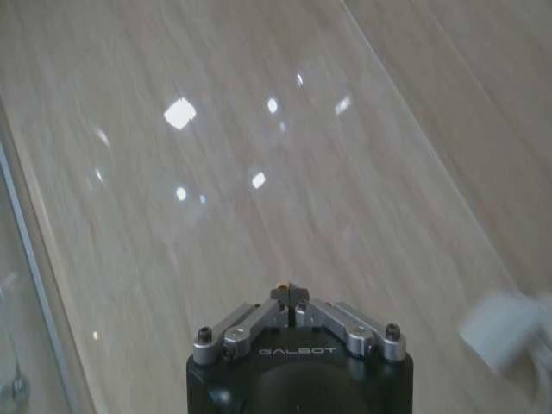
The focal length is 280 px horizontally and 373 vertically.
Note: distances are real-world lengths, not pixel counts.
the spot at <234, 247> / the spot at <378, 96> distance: 22.4 centimeters
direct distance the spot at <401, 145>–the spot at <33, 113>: 52.0 centimeters
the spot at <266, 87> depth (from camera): 36.0 centimeters
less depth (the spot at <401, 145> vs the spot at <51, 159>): the spot at <401, 145>
